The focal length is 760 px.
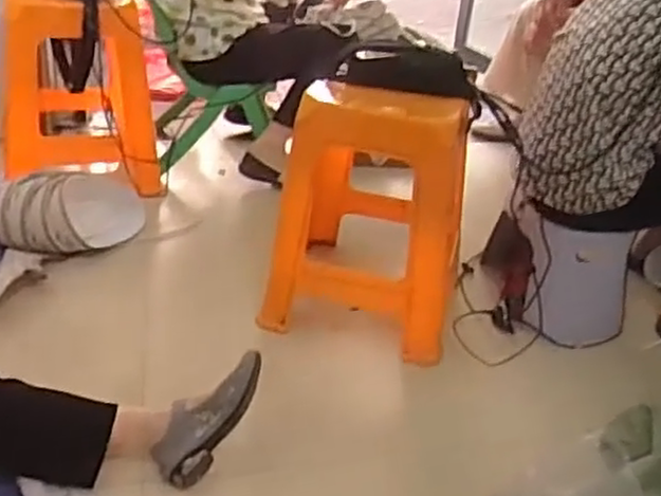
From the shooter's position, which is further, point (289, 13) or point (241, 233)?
point (289, 13)

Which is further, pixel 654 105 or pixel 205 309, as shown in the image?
pixel 205 309

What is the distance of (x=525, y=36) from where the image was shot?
2.385 m

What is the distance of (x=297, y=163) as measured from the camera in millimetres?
1463

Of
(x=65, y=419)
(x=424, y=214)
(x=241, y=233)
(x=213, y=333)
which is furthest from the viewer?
(x=241, y=233)

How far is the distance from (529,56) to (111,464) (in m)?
1.768

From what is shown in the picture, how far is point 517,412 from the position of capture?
1476 millimetres

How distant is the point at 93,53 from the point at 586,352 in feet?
4.441

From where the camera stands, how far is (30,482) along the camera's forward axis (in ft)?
3.847

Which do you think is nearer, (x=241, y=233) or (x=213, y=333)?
(x=213, y=333)

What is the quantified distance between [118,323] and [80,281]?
148mm

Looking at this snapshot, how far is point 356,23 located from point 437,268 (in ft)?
3.137

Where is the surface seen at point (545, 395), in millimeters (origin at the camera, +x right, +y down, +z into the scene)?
(413, 282, 1456)

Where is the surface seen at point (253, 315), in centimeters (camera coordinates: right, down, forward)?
(-16.1, 14.1, 161.8)

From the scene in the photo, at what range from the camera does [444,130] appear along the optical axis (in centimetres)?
134.5

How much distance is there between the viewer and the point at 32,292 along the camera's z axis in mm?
1579

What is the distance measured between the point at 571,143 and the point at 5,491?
1139mm

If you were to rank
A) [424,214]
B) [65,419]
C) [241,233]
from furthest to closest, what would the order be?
[241,233] → [424,214] → [65,419]

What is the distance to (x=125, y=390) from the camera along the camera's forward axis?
1.435m

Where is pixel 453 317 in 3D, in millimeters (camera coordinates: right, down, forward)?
(264, 150, 1632)

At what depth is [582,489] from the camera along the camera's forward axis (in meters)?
1.002

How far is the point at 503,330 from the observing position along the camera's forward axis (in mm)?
1600

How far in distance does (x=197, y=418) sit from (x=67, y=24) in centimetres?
111.5
